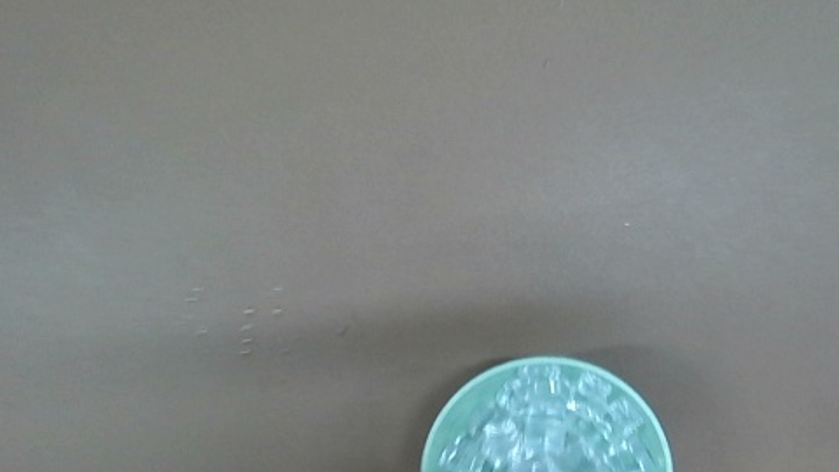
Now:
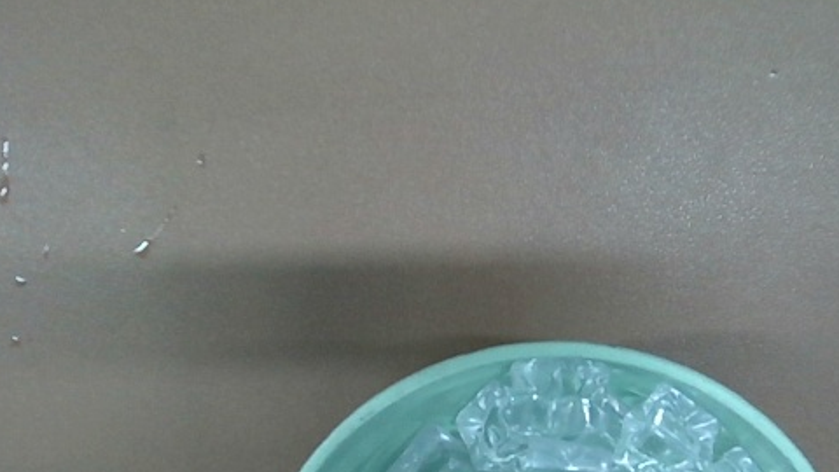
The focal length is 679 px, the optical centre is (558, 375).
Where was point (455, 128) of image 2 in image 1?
[482, 262]
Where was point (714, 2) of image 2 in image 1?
[594, 196]
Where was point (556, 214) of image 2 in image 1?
[533, 296]
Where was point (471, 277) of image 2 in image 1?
[496, 329]
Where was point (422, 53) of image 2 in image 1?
[465, 231]
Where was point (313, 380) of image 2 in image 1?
[425, 384]
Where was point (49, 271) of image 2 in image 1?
[298, 345]
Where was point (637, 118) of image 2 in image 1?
[565, 250]
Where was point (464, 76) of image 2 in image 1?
[484, 239]
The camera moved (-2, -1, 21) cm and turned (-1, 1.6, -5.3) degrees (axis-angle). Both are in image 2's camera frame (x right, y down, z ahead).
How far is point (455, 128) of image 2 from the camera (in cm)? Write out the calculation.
Same point in image 1: (482, 262)
Lens distortion: small
Without the rotation = (482, 262) rotated by (1, -1.6, 5.3) degrees = (474, 242)
Disparity in y = 242 - 128 = 114 px
Pixels from centre = 242 - 375 = -133 px
Depth = (focal length * move down - pixels from centre * move ahead) / disparity = (679 * (-1) - (-133) * 21) / 114 = (-679 - (-2793)) / 114 = 2114 / 114 = 18.5 cm
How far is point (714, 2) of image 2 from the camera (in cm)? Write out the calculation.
Same point in image 1: (594, 196)
Lens distortion: small
Without the rotation = (594, 196) rotated by (1, -1.6, 5.3) degrees = (592, 187)
Disparity in y = 187 - 2 = 185 px
Pixels from centre = 187 - 375 = -188 px
Depth = (focal length * move down - pixels from centre * move ahead) / disparity = (679 * (-1) - (-188) * 21) / 185 = (-679 - (-3948)) / 185 = 3269 / 185 = 17.7 cm
